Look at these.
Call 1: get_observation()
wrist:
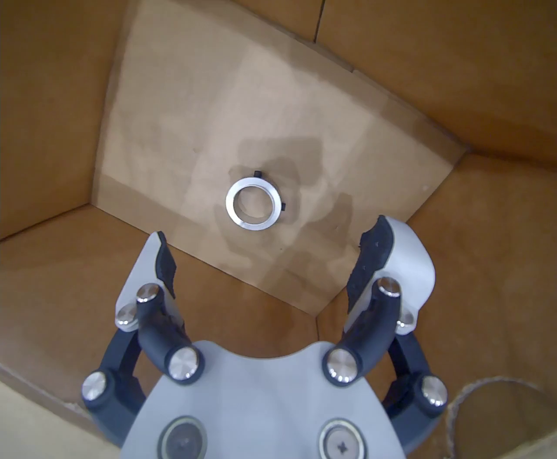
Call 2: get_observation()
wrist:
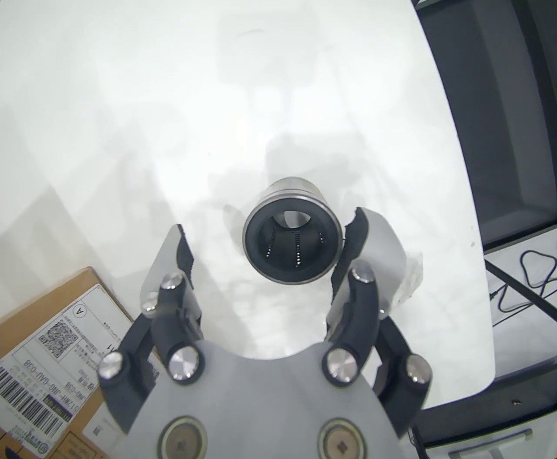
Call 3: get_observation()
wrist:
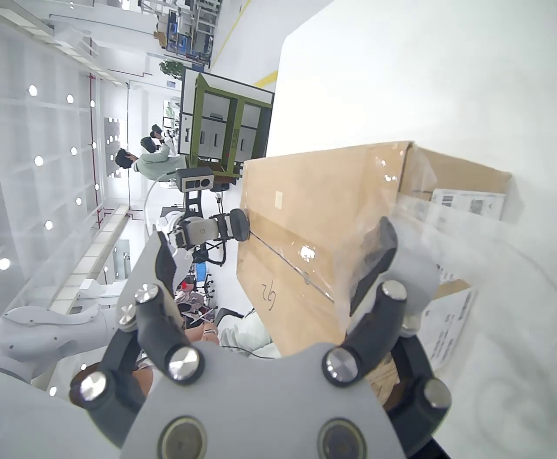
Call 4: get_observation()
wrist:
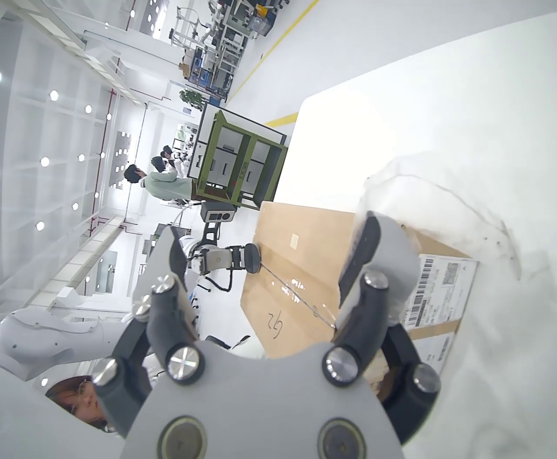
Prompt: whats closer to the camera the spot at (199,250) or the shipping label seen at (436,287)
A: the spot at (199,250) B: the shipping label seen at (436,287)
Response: B

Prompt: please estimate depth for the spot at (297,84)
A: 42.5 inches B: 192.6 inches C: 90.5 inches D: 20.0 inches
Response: C

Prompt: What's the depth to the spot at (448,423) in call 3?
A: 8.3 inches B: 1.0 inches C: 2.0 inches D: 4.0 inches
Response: A

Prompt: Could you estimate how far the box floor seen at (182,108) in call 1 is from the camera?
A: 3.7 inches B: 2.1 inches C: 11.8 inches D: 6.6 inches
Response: D

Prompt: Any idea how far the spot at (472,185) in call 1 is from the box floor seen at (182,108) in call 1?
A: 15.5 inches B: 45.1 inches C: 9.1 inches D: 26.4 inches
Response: C

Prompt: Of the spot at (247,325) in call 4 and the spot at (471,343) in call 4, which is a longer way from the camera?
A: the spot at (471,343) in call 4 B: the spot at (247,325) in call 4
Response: B

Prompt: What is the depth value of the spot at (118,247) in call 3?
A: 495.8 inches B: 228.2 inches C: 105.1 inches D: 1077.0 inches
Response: B

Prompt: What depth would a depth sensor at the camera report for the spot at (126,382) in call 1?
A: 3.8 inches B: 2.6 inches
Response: B

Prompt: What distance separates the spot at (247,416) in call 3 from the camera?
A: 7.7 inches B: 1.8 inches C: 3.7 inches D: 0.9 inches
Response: B

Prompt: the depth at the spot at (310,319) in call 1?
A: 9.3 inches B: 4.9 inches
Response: A

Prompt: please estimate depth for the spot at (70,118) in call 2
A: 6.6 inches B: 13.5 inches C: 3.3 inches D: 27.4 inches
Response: A

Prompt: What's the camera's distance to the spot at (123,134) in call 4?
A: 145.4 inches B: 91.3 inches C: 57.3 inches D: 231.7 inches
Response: D

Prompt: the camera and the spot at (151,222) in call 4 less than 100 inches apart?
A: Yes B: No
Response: B

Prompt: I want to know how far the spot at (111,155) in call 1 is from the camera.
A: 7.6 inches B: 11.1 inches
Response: A

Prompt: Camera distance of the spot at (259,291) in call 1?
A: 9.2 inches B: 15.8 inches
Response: A

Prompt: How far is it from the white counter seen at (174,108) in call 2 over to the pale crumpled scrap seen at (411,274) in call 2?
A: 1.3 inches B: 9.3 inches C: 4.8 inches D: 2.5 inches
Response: B

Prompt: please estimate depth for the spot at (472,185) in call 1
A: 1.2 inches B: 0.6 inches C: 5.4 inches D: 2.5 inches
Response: C

